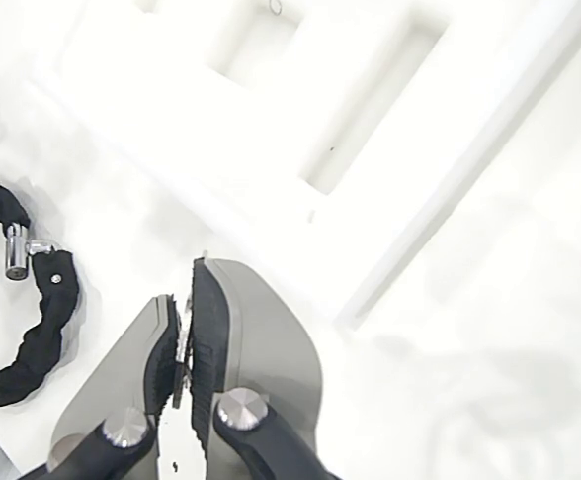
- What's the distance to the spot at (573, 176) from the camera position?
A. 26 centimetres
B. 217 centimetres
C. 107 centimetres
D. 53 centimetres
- A. 26 centimetres
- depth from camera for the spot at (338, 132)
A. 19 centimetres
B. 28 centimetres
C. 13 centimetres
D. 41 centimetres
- B. 28 centimetres
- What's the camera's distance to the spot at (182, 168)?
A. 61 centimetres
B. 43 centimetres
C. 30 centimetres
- C. 30 centimetres
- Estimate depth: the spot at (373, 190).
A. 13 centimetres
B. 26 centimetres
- B. 26 centimetres
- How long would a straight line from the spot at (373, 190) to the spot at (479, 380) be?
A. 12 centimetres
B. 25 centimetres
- A. 12 centimetres
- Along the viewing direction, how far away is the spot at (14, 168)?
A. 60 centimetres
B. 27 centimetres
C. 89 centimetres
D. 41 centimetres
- D. 41 centimetres
